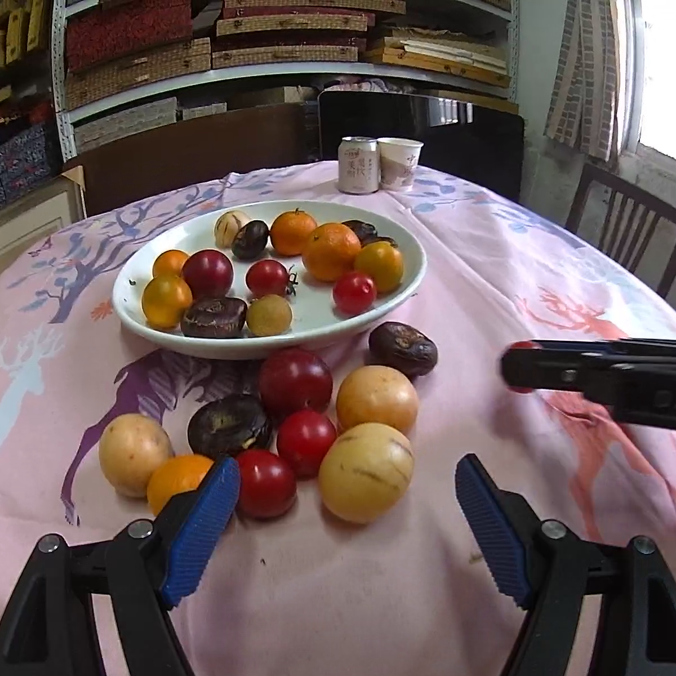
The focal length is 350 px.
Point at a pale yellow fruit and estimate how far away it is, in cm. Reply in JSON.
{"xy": [368, 466], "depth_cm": 12.4}
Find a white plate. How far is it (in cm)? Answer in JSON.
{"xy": [321, 314], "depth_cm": 24.4}
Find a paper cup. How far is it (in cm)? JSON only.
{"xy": [400, 154], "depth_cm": 45.7}
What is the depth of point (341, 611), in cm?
11.4
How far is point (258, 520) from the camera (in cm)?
14.3
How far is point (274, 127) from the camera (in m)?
0.98
